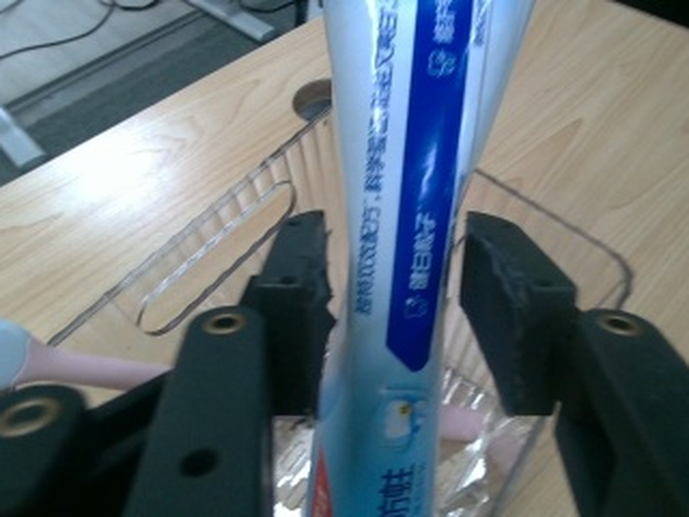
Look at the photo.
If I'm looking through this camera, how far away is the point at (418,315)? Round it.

0.09 m

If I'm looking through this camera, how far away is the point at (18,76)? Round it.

1.36 m

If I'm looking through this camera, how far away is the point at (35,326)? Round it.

0.23 m

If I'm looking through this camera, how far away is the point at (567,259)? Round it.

0.12 m

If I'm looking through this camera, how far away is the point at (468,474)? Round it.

0.18 m

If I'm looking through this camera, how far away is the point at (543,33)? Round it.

0.35 m

